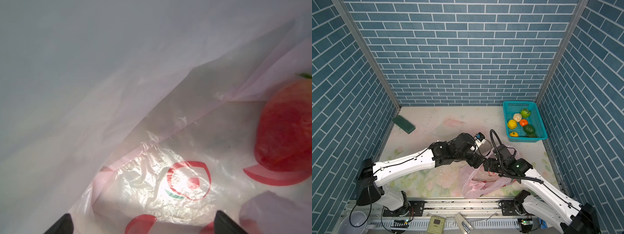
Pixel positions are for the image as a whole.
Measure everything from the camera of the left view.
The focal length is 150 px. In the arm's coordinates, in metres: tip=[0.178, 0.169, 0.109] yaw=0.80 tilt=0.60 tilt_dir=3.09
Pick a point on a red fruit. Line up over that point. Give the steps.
Red fruit: at (298, 128)
Where the gripper would land: (172, 175)
Gap right in the picture ≈ 0.111 m
Gap up in the picture ≈ 0.054 m
Picture right, in the arm's axes = (cos(yaw), sin(yaw)) = (cos(0.80), sin(0.80)) = (0.697, 0.717)
Picture up, in the arm's axes = (-sin(yaw), cos(yaw)) = (-0.717, 0.697)
Move = gap right · picture right + gap up · picture up = 0.111 · (0.697, 0.717) + 0.054 · (-0.717, 0.697) = (0.039, 0.117) m
Goal = tip + move = (0.178, 0.169) + (0.039, 0.117) = (0.217, 0.286) m
Length of the move = √(0.039² + 0.117²) = 0.123 m
Lined up before the move (within 0.02 m)? 0.123 ≥ 0.02, so no
